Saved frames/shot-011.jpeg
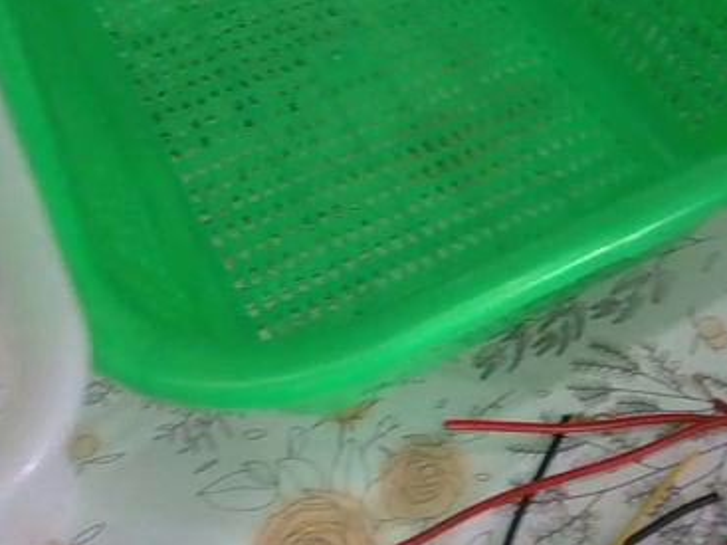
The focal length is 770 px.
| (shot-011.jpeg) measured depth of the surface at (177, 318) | 24.8 cm |
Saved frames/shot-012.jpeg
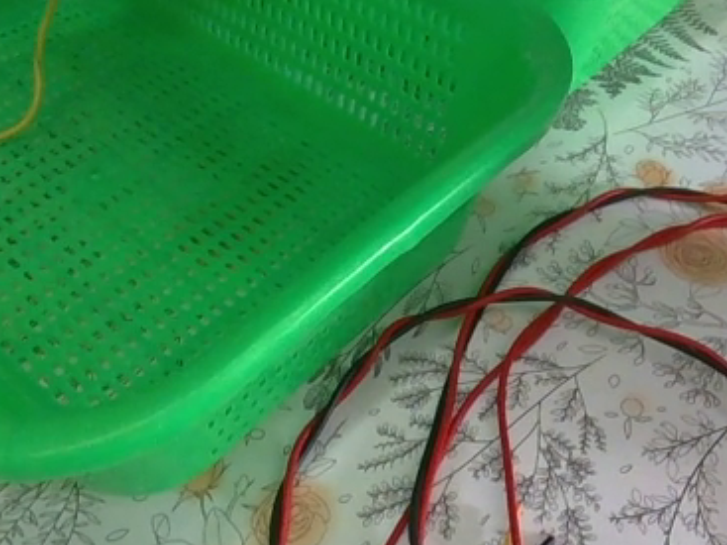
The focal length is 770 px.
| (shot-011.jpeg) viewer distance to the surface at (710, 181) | 18.7 cm |
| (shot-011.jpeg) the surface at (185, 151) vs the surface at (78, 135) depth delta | 6.2 cm |
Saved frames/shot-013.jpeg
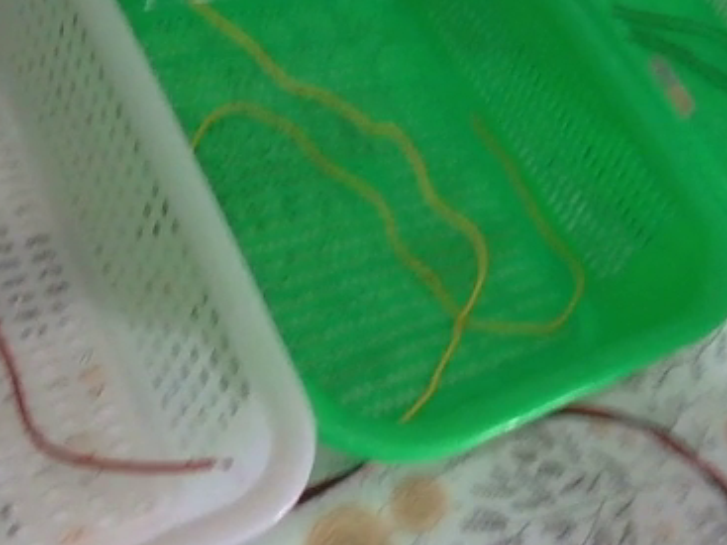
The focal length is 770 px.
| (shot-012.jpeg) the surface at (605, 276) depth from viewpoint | 34.1 cm |
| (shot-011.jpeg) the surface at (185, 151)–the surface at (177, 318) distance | 10.8 cm |
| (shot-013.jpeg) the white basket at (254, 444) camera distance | 27.7 cm |
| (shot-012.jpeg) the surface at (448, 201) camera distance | 23.8 cm |
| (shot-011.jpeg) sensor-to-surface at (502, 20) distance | 36.5 cm |
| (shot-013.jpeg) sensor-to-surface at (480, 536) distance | 37.0 cm |
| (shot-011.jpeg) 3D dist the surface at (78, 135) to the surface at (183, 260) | 5.5 cm |
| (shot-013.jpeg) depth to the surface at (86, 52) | 35.2 cm |
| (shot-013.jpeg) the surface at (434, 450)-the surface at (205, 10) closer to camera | the surface at (434, 450) |
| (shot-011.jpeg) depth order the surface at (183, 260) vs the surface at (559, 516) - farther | the surface at (183, 260) |
